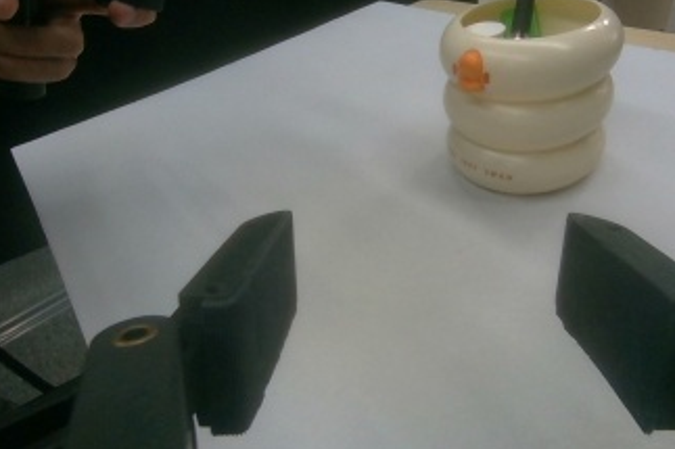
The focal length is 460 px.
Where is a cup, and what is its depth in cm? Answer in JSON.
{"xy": [529, 86], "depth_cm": 23.6}
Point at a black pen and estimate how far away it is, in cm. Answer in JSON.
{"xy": [523, 15], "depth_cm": 26.5}
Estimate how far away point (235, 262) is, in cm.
8.0
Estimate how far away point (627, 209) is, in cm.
26.7
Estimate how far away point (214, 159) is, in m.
0.382
